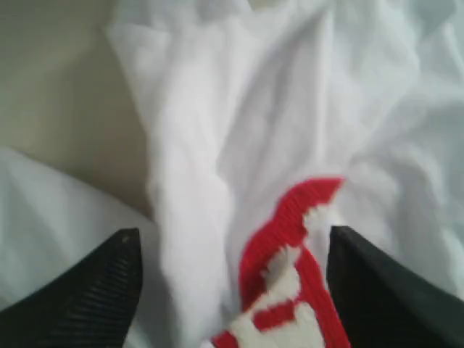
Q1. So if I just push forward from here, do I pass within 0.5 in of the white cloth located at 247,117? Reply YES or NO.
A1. NO

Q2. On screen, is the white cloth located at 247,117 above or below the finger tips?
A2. above

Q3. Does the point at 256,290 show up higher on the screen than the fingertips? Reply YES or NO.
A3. NO

